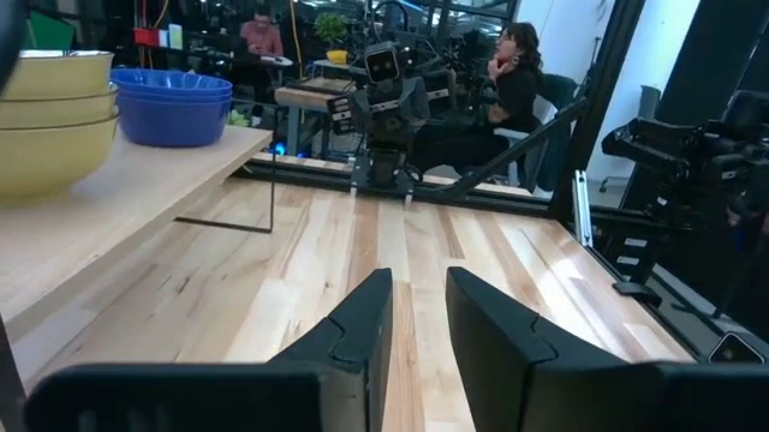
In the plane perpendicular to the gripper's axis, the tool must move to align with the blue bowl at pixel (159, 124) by 22.8 centimetres left and 1.5 centimetres up.
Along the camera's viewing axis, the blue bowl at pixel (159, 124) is 36.8 centimetres out.
